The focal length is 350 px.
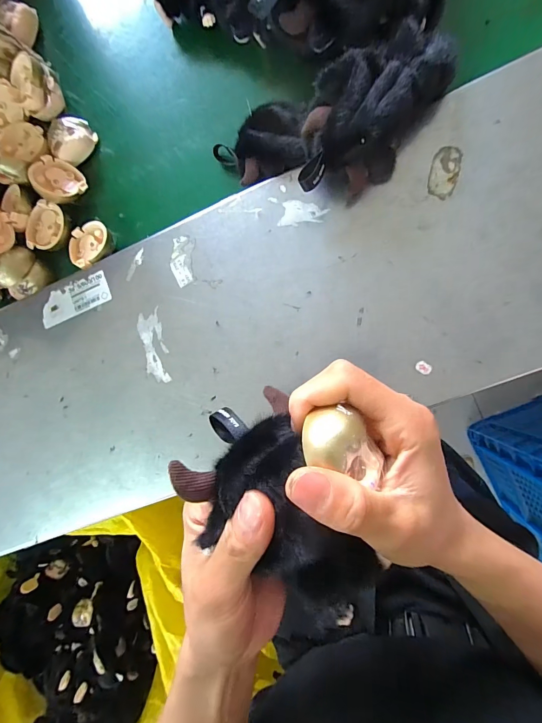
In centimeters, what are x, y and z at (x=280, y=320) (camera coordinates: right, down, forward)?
(0.9, -3.7, 31.5)

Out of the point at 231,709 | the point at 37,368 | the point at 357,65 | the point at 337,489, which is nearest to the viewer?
the point at 337,489

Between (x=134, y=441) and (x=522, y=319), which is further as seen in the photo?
(x=134, y=441)

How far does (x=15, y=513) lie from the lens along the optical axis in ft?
1.183

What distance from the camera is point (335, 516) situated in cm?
14.6

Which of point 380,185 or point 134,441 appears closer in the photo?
point 380,185

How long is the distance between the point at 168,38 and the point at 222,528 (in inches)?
18.53

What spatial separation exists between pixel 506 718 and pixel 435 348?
250 mm

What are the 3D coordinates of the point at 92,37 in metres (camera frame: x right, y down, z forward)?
(-0.197, -0.357, 0.386)

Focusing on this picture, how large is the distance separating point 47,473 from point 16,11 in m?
0.488

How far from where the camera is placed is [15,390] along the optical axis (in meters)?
0.359

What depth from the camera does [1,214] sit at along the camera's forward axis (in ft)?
1.161

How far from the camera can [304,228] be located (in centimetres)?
31.2

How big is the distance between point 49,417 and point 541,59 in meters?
0.535

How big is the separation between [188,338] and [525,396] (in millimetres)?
957

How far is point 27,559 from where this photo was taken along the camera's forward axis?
0.648 m

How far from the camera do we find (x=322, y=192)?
30.8 centimetres

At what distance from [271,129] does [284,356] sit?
0.200 metres

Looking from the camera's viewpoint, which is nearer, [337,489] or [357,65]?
[337,489]

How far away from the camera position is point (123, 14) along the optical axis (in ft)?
1.236

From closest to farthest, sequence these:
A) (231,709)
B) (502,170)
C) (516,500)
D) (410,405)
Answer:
(410,405) < (231,709) < (502,170) < (516,500)

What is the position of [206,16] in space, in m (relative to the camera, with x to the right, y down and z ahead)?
(-0.061, -0.328, 0.332)

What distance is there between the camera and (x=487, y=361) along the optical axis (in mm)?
284
